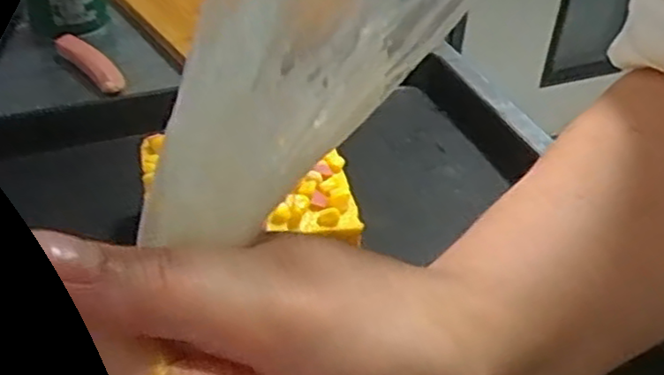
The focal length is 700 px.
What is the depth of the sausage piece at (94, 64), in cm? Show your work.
Opposite edges: (60, 35), (122, 90)
Real size ≈ 6.9 cm
Size in the image = √((122 - 60)² + (90 - 35)²) = 83 px
Distance from the camera = focal length × real size / size in the image = 700 × 6.9 / 83 = 58.2 cm
